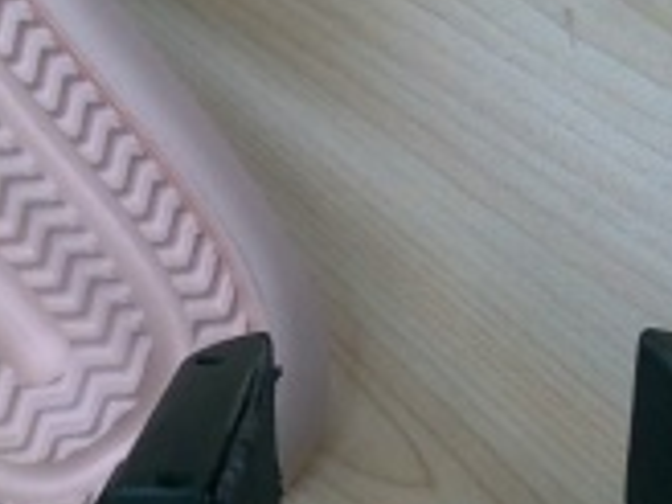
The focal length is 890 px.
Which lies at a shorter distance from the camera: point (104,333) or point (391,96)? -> Point (104,333)
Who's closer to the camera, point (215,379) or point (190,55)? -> Point (215,379)
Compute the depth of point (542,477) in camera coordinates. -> 0.180 m
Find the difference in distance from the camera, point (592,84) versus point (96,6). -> 0.054 m
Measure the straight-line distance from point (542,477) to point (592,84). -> 0.089 m
